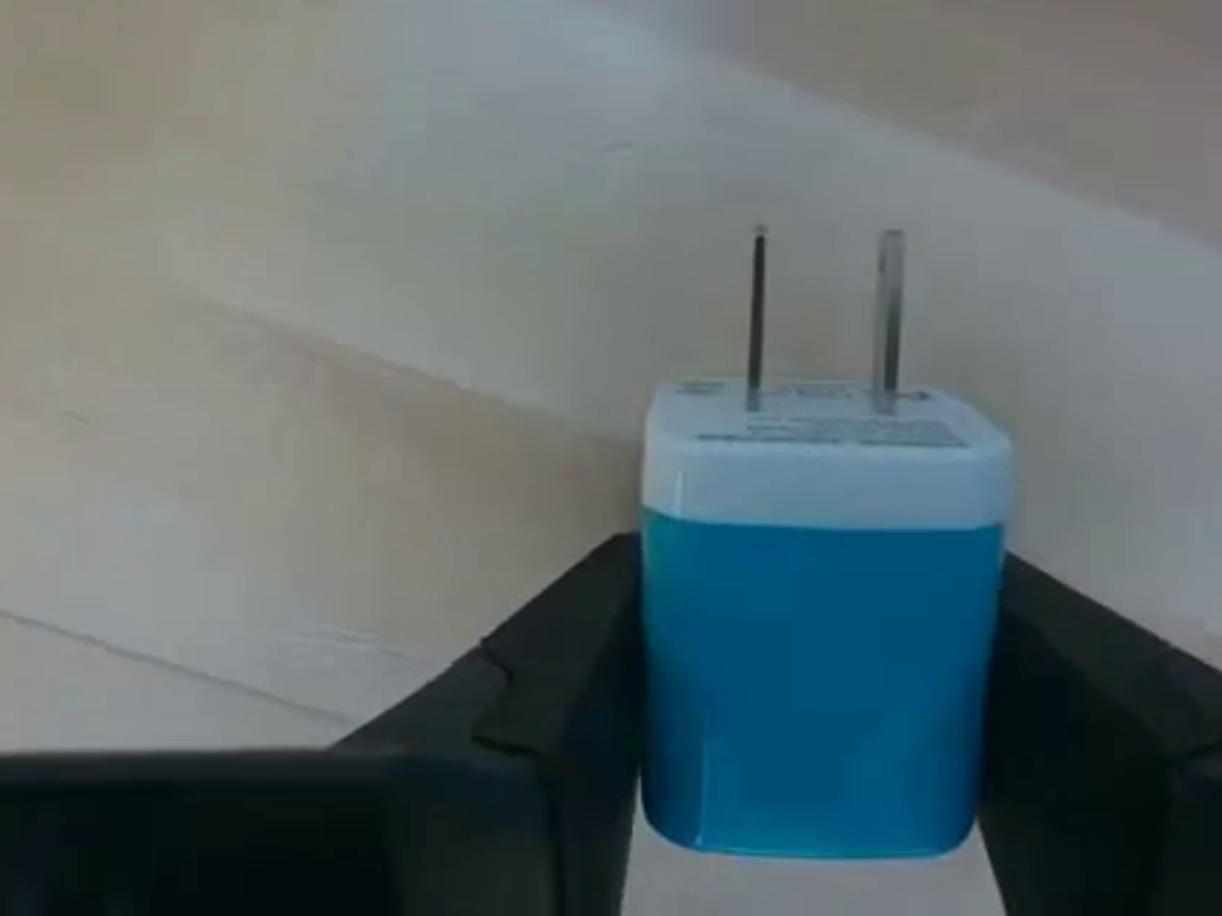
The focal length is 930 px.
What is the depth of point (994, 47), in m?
0.10
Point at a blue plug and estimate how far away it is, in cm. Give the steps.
Position in the image: (825, 485)
Opposite edges: (644, 540), (1001, 548)
Apparent span = √((1001 − 644)² + (548 − 540)²) = 357 px
Real span ≈ 3.0 cm
Depth = focal length × real span / apparent span = 930 × 3.0 / 357 = 7.8 cm
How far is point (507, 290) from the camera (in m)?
0.10
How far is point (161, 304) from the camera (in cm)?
10.2
